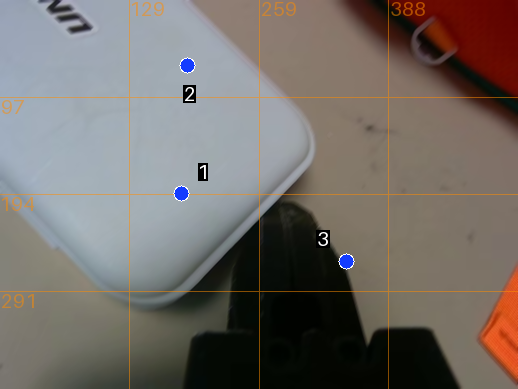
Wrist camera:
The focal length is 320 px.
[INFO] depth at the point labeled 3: 13 centimeters.
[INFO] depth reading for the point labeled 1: 10 centimeters.
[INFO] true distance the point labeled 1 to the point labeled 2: 5 centimeters.
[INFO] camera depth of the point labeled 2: 12 centimeters.
